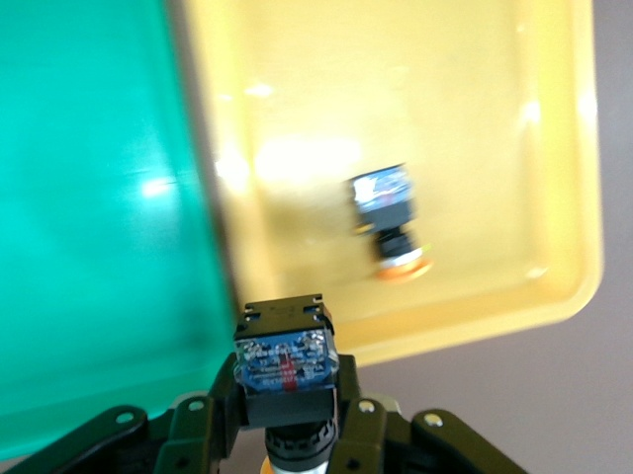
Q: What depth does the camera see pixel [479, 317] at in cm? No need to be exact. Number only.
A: 29
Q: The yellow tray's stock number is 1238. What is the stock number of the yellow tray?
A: The yellow tray's stock number is 1238.
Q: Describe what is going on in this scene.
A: A black gripper at the bottom of the view is holding a small device with a black and blue body. Beyond it, a similar device with an orange end lies in a yellow tray, next to an empty-looking green tray. The surface around the trays is grey.
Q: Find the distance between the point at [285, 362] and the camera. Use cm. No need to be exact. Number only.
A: 14
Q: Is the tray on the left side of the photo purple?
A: No, the tray on the left is green.
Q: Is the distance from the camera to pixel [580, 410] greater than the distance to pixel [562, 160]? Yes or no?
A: yes
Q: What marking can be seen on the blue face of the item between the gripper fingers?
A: It has a reddish vertical streak among small pale, speckled details.
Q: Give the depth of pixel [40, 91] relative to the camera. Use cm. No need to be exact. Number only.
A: 25
